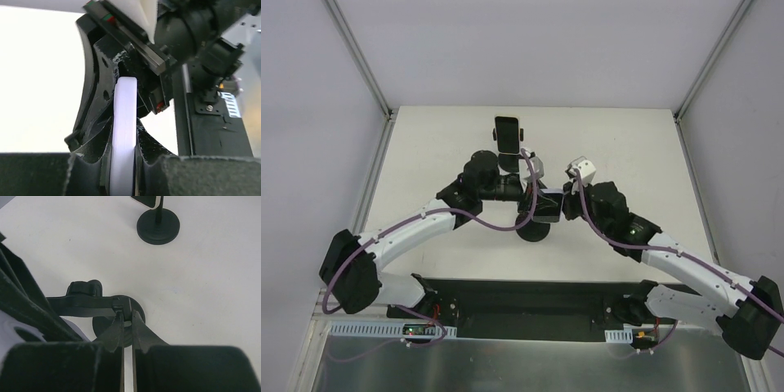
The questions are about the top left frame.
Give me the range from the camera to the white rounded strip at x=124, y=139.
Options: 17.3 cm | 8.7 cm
8.7 cm
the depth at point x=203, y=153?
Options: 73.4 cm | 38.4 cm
38.4 cm
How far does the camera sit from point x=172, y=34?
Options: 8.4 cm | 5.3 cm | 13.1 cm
13.1 cm
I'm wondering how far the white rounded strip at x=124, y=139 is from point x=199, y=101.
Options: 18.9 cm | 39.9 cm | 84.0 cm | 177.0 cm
39.9 cm
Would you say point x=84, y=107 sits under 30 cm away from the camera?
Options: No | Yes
Yes
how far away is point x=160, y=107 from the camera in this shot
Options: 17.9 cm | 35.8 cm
17.9 cm
